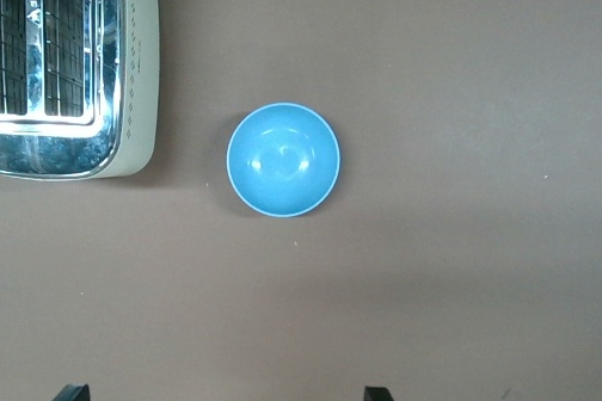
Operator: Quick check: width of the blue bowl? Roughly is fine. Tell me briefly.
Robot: About 138 mm across.
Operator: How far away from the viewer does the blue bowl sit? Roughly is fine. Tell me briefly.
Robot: Approximately 587 mm.
